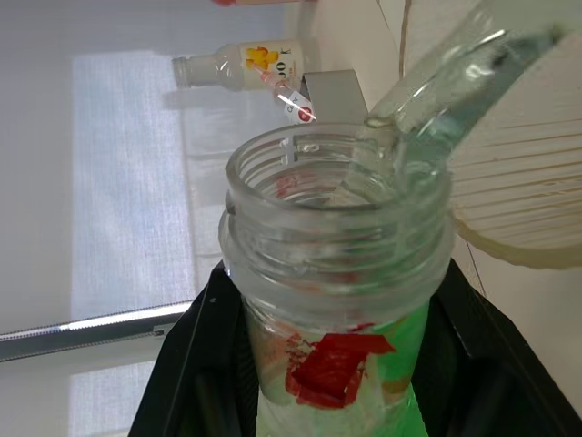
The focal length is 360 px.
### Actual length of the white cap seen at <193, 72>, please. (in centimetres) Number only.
5.8

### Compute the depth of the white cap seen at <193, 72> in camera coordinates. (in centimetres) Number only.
47.0

